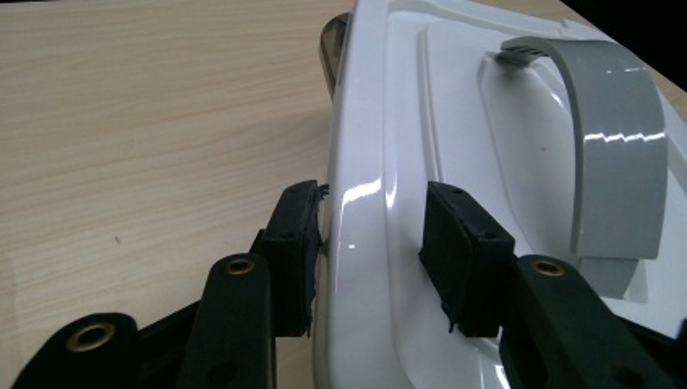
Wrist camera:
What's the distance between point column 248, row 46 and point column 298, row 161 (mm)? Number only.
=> 162
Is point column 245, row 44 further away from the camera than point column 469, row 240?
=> yes
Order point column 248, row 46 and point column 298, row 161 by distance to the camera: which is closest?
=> point column 298, row 161
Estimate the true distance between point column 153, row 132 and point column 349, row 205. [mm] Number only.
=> 249
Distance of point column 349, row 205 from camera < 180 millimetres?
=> yes
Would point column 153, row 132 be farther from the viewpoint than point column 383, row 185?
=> yes
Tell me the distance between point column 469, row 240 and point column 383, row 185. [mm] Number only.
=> 43
